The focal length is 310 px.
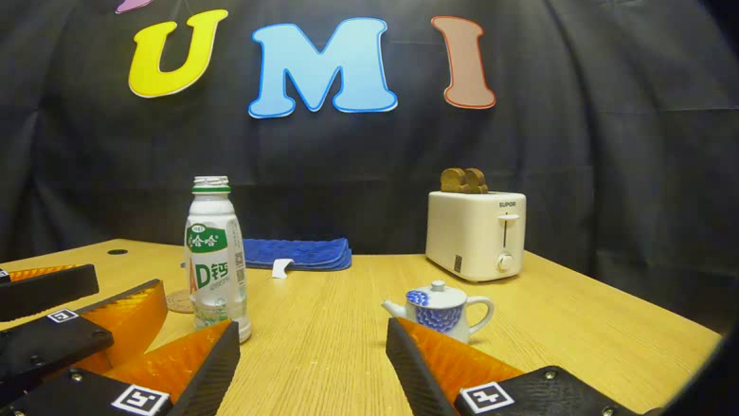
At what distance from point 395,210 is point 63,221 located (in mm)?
926

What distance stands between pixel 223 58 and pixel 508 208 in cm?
76.1

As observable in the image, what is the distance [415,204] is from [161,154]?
66.7cm

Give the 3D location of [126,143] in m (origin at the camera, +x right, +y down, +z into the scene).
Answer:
(-0.622, -0.191, 0.575)

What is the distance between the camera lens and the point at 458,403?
75 mm

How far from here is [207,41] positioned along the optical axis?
593mm

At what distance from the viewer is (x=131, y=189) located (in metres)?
0.609

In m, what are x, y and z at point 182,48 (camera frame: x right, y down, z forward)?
(-0.483, -0.499, 0.589)

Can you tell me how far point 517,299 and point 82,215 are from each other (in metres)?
1.037

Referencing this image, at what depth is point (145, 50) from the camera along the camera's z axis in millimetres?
561

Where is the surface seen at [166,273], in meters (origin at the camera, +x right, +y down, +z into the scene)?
(-0.381, 0.150, 0.468)

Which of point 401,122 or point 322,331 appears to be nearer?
point 322,331

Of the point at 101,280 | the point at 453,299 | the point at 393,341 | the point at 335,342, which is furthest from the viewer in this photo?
the point at 101,280

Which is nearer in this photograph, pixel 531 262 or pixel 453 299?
pixel 453 299

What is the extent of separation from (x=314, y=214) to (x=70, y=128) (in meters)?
0.813

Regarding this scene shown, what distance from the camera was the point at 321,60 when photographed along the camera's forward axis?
65.0 cm

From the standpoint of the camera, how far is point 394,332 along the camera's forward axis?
0.465ft

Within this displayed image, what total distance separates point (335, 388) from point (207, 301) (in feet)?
0.498

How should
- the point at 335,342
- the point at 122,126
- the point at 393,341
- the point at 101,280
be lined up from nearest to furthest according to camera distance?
the point at 393,341, the point at 335,342, the point at 101,280, the point at 122,126

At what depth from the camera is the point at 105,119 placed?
0.549m

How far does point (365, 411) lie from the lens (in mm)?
180

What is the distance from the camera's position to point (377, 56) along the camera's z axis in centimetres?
66.3

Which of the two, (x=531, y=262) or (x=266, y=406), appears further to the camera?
(x=531, y=262)
